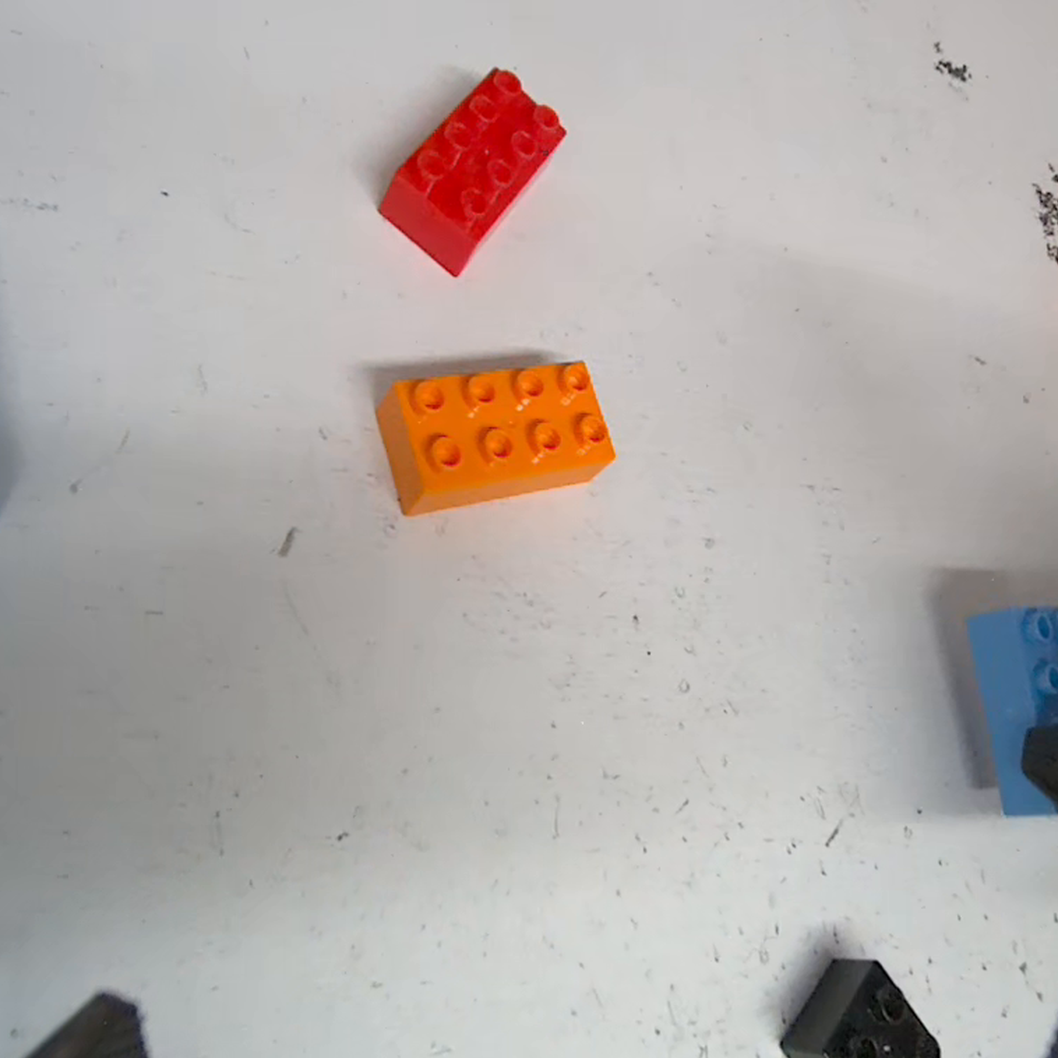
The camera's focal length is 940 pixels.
Determine if the small black square lego @ x=864, y=1054 sits right or left of the light blue brick @ x=1032, y=670 in the picture. Answer: Left.
relative to the orange brick @ x=501, y=431, is the small black square lego @ x=864, y=1054 left or right in the picture? Answer: Right.
Relative to the photo, should the light blue brick @ x=1032, y=670 be pushed down or up so it arrives at the small black square lego @ x=864, y=1054? Answer: Down.
